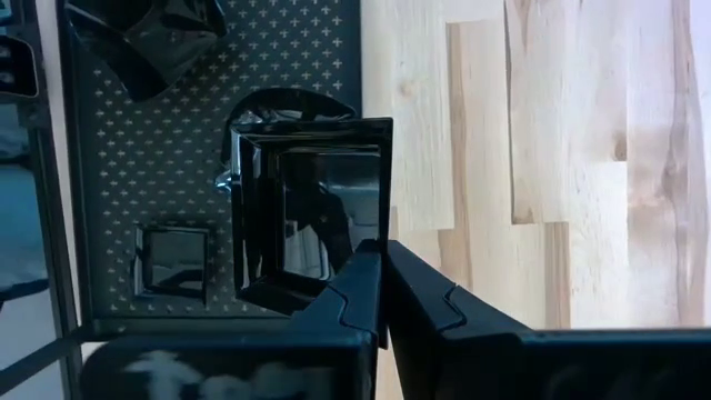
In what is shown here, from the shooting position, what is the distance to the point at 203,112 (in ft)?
0.929

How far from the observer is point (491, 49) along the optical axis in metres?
0.270

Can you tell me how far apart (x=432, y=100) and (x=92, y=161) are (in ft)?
0.906

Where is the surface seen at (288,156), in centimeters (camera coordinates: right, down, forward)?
(-2.4, -1.5, 13.0)

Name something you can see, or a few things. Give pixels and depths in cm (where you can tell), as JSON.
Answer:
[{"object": "square mini plate", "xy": [317, 211], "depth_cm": 13.1}, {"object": "wooden table", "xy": [556, 145], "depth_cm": 27.3}, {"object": "mesh tray", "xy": [100, 167]}]

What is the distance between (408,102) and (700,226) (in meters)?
0.241

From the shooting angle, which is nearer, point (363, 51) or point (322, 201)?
point (322, 201)

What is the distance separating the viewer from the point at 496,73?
0.271 meters

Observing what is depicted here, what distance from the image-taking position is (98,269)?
11.72 inches

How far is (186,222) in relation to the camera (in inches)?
11.46

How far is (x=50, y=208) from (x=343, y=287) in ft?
1.089

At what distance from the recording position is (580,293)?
0.281m

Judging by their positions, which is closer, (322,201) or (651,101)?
(322,201)

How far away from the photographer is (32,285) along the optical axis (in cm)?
30.1

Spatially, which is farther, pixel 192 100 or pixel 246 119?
pixel 192 100

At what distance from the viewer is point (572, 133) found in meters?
0.272

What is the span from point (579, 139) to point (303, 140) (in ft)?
0.799

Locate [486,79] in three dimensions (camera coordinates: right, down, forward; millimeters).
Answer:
(99, -90, 272)
